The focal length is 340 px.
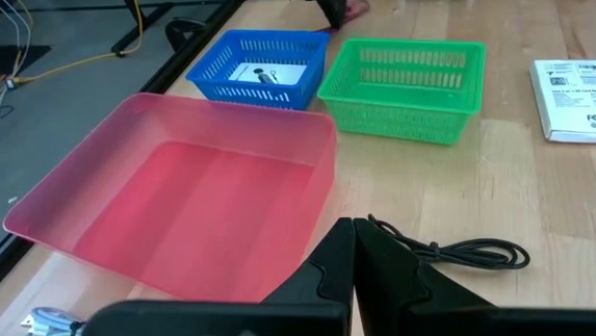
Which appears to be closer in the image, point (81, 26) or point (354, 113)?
point (354, 113)

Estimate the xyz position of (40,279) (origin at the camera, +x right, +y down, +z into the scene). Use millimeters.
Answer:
(-250, 108, 331)

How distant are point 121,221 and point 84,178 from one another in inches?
2.34

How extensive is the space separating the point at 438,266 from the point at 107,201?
1.135 feet

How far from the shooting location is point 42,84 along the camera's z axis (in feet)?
8.44

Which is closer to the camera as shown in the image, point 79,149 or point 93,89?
point 79,149

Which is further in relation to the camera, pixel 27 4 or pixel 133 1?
pixel 27 4

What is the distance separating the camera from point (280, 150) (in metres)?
0.37

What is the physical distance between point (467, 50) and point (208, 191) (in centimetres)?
31.5

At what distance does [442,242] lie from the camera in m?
0.28

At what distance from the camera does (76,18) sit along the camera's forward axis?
3.37 meters

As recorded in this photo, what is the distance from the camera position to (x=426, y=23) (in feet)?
1.65

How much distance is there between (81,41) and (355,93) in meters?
3.36

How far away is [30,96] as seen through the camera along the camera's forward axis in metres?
2.48

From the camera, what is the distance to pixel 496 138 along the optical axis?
1.096ft

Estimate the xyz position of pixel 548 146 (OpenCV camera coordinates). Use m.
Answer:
(0.244, -0.021, 0.316)

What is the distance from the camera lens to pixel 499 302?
0.776ft

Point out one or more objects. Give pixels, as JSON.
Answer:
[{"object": "white card", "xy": [258, 74]}]
